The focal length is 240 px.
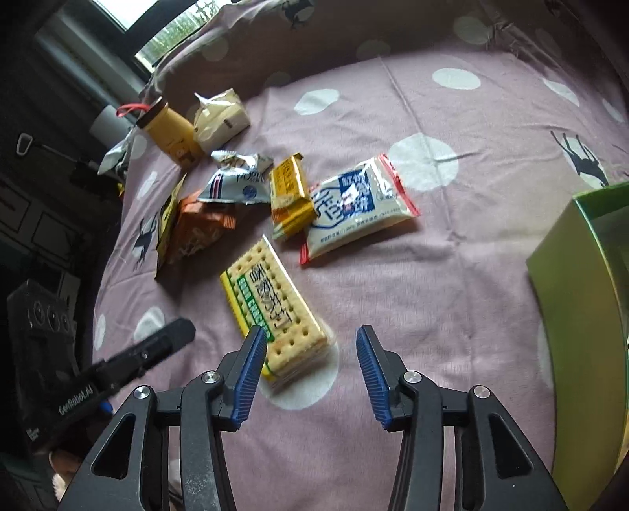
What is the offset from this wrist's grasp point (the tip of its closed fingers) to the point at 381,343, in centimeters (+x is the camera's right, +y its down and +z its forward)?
(4.3, 1.2, 1.8)

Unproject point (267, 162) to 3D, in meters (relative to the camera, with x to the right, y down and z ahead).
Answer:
(-0.052, -0.122, 0.255)

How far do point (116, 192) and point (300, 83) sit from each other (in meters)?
1.22

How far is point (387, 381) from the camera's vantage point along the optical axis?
76 millimetres

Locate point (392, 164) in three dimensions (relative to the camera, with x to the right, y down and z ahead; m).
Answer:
(0.072, -0.095, 0.198)

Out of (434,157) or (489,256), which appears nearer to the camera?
(489,256)

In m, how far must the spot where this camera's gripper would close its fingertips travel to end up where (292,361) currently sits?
0.04

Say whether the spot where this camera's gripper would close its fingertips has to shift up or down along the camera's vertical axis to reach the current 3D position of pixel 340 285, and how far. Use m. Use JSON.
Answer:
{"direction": "up", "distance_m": 0.024}

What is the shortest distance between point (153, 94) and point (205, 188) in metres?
0.54

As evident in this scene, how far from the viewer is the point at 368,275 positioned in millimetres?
169

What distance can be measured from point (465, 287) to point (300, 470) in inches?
6.66

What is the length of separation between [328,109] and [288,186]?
0.501ft

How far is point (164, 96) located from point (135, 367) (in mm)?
650

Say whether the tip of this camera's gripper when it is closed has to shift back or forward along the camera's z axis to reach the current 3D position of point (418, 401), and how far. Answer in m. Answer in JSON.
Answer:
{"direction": "back", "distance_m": 0.064}

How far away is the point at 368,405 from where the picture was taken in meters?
0.13

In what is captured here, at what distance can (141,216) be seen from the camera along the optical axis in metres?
0.37

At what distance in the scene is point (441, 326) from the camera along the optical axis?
0.14m

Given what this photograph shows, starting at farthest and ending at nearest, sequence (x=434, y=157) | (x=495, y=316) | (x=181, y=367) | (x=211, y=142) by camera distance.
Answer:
1. (x=211, y=142)
2. (x=181, y=367)
3. (x=434, y=157)
4. (x=495, y=316)

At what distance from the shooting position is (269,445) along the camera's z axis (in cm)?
14.3

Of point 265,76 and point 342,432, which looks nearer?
point 342,432

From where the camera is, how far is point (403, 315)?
5.82 inches

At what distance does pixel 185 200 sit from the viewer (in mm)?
226

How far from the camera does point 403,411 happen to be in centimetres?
6.6

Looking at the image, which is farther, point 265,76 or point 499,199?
point 265,76

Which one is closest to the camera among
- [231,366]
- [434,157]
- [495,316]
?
[231,366]

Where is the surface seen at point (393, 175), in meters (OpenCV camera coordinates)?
(0.066, -0.077, 0.181)

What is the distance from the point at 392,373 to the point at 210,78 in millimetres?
629
